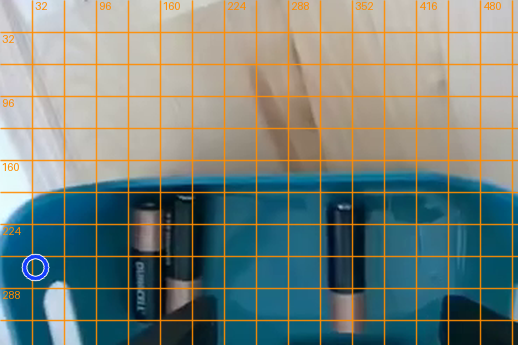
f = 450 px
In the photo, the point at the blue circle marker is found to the left of the gripper.
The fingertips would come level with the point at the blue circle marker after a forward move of 4 centimeters.
